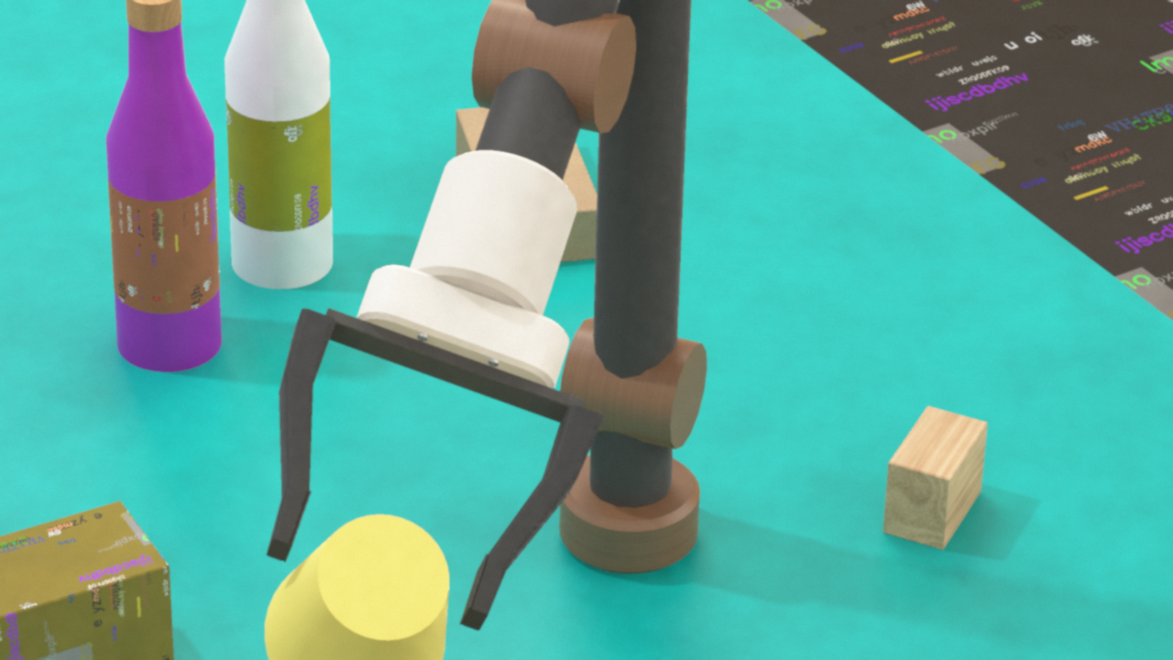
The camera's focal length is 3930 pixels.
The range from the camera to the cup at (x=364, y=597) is 1.70 m.
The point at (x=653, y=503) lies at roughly 2.08 m from the camera.
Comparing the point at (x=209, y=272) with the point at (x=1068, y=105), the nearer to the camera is the point at (x=209, y=272).
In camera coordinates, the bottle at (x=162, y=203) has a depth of 2.17 m.
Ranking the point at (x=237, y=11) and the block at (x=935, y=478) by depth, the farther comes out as the point at (x=237, y=11).
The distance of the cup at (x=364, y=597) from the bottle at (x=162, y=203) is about 0.53 m.
